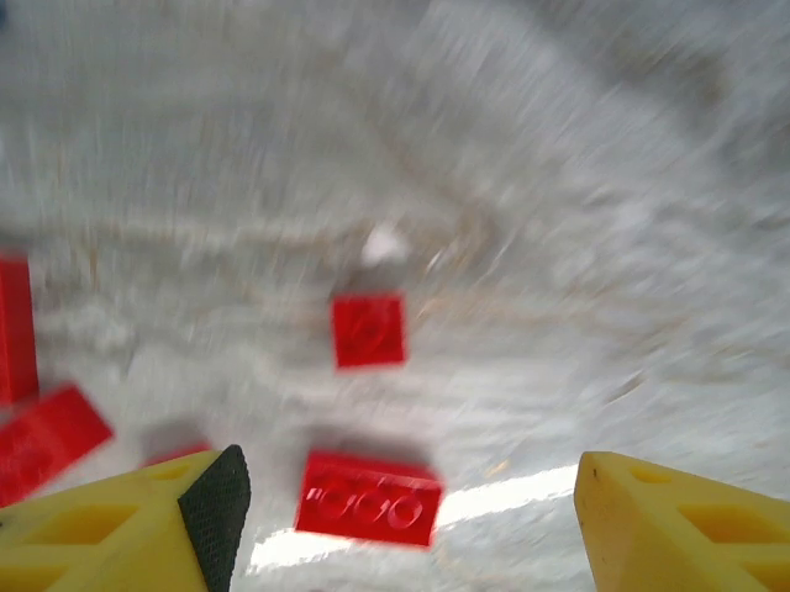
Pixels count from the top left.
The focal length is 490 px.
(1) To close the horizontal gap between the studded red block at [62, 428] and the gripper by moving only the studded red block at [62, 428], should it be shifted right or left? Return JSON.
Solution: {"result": "right"}
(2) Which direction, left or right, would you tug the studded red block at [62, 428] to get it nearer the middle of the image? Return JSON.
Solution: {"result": "right"}
